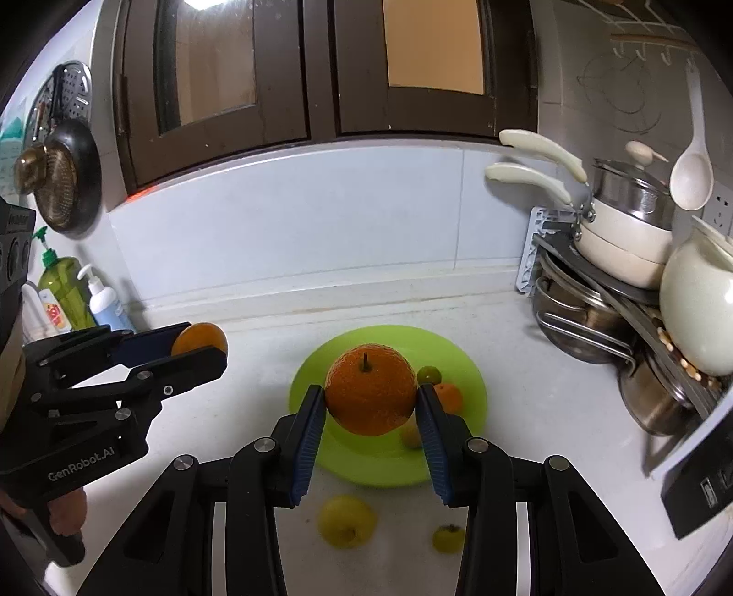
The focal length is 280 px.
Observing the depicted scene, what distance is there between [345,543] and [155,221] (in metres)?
0.487

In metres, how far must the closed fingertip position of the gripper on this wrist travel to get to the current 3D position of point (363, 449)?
0.162

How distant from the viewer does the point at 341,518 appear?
172 mm

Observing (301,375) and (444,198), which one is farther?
(444,198)

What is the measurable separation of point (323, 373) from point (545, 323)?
28.0cm

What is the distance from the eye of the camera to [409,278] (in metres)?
0.443

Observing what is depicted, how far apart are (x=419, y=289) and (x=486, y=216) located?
0.541 ft

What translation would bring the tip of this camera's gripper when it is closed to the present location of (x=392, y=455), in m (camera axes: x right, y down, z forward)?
(0.020, 0.100, 0.121)

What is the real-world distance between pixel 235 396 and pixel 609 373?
0.531m

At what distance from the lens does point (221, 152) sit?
13.73 inches

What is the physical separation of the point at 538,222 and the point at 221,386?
52.9cm

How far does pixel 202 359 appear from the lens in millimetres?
121

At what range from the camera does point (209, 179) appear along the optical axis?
1.039 feet

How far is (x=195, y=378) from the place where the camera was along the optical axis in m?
0.116

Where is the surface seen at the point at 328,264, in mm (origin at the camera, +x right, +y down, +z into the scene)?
(-66, -77, 427)

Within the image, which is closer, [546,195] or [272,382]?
[272,382]

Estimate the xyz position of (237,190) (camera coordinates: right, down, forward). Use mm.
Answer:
(-186, -174, 336)

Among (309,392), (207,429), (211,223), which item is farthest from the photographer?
(211,223)

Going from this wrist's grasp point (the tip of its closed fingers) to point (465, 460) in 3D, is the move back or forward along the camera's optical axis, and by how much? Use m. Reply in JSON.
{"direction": "back", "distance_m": 0.056}

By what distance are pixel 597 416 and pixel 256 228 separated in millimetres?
536

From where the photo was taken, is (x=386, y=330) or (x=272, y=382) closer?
(x=272, y=382)

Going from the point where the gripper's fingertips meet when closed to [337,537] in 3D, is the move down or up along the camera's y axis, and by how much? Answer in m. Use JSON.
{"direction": "down", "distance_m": 0.131}

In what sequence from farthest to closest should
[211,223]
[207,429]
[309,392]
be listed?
[211,223]
[207,429]
[309,392]

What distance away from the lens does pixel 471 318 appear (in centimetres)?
42.3

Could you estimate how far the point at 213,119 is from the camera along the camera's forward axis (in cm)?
31.3

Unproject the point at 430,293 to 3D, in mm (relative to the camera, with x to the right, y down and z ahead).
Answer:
(99, -35, 461)

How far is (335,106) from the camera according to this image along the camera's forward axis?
34.0cm
